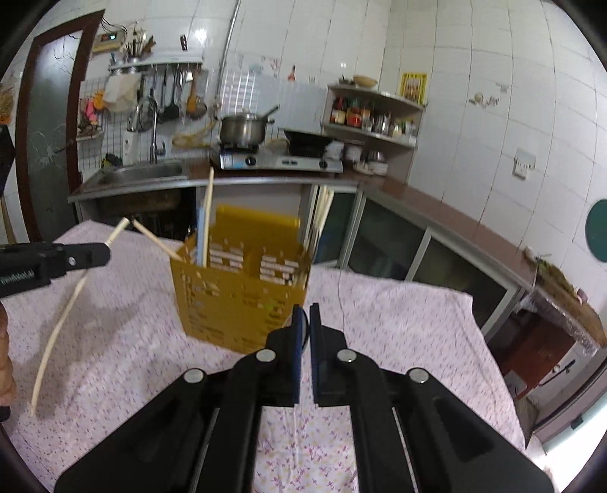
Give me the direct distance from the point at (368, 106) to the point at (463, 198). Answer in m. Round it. 1.0 metres
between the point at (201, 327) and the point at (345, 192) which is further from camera the point at (345, 192)
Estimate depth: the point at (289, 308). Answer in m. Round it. 0.2 metres
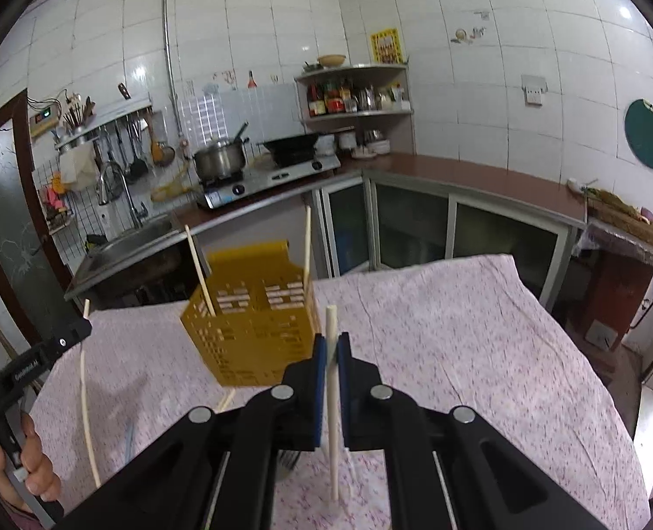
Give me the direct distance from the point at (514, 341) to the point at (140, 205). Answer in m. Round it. 1.6 metres
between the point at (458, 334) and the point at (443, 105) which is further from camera the point at (443, 105)
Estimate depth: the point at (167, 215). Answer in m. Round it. 1.2 metres
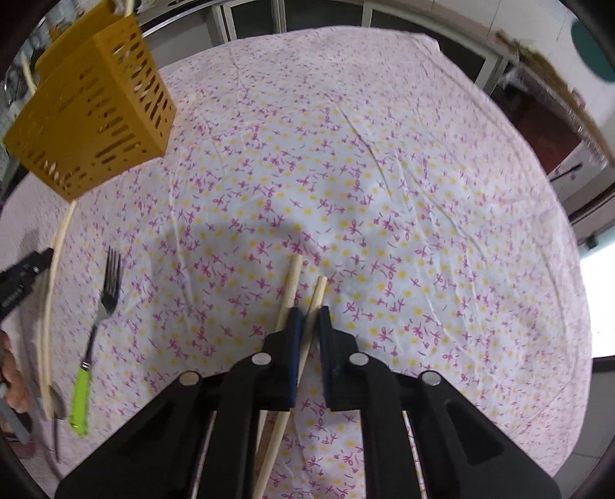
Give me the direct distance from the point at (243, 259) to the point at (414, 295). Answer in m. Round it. 0.1 metres
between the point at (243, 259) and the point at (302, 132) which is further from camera the point at (302, 132)
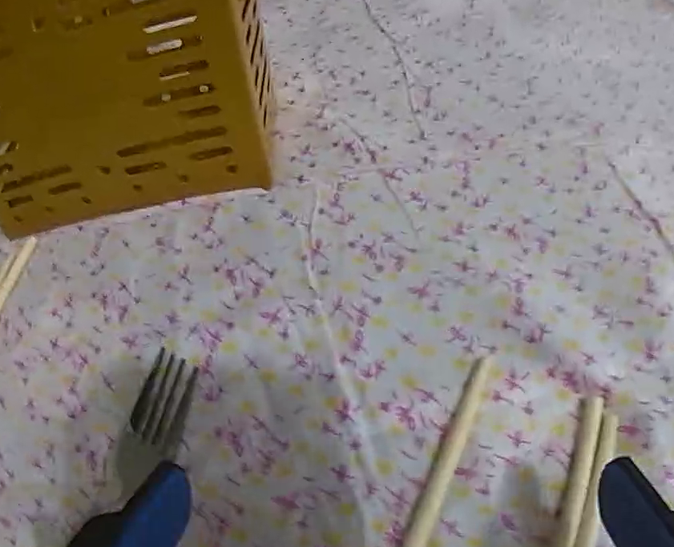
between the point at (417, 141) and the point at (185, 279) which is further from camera the point at (417, 141)
